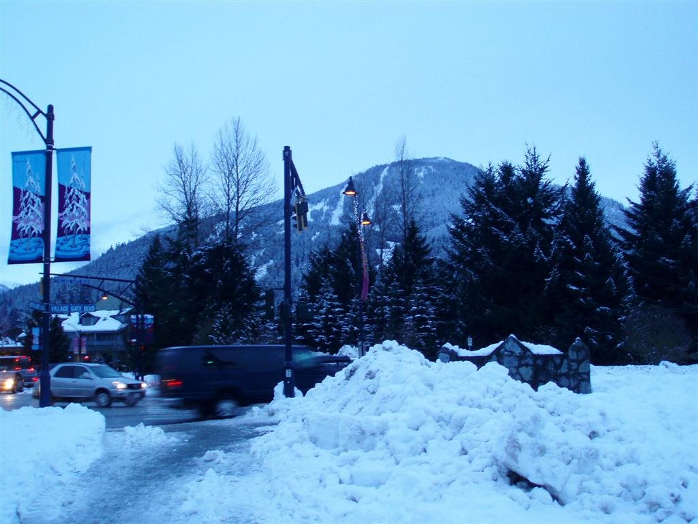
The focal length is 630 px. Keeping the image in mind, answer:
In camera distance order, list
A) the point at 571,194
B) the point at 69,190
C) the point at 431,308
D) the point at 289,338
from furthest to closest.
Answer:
the point at 431,308, the point at 571,194, the point at 289,338, the point at 69,190

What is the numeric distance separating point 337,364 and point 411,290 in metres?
25.1

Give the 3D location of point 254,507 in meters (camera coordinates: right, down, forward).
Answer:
(-1.11, 2.89, 7.44)

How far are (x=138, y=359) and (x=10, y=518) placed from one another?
101 ft

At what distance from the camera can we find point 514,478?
704cm

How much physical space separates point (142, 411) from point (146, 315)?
2305cm

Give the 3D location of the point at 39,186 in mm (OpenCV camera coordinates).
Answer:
(-7383, -1795, 15055)

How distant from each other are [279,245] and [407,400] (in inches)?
1616

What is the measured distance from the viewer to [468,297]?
35375 mm

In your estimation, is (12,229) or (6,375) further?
(6,375)

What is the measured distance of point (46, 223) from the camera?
1508 cm

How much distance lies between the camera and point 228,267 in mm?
45750

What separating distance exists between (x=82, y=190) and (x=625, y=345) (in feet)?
69.1

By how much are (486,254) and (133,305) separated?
19464mm

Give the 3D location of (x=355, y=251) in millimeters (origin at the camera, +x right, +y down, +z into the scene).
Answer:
(549, -896, 53562)

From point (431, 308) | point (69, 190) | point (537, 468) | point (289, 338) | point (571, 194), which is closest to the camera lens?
point (537, 468)

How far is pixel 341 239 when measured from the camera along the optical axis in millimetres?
55969

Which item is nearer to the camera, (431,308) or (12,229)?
(12,229)

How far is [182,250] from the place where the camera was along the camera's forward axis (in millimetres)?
48438

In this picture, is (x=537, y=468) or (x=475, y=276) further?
(x=475, y=276)

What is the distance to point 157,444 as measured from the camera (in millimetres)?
12359

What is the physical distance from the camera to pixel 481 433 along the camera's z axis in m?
7.95

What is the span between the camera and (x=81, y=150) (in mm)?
15094
